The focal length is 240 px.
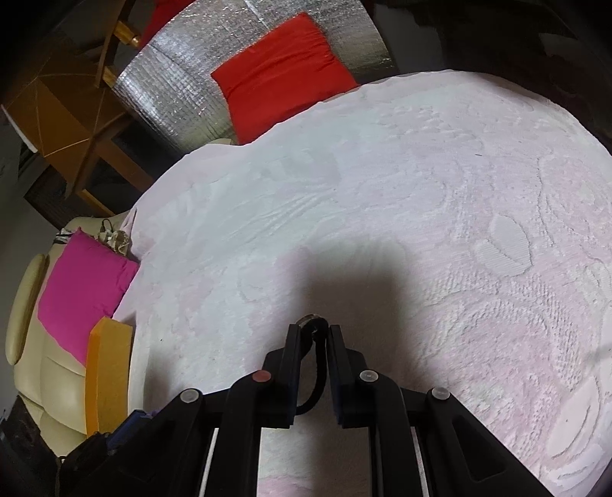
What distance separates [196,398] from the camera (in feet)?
0.211

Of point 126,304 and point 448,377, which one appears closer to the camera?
point 448,377

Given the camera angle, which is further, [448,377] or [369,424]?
[448,377]

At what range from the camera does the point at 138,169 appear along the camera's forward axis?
72.0 centimetres

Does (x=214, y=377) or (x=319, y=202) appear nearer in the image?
(x=214, y=377)

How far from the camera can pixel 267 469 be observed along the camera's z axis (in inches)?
4.86

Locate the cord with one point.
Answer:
[321, 367]

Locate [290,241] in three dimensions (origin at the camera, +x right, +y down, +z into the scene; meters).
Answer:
(-0.018, -0.027, 0.221)

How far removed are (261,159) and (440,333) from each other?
39.2cm

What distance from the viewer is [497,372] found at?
3.62 inches

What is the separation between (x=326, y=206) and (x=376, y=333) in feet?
0.433

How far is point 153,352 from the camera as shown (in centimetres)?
27.3

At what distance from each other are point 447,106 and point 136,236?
0.823 m

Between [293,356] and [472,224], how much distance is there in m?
0.153

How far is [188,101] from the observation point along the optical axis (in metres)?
0.676

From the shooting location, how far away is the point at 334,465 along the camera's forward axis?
4.26 inches

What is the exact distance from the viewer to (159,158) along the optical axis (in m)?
0.816

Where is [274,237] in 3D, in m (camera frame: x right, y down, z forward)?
(-0.036, -0.032, 0.237)
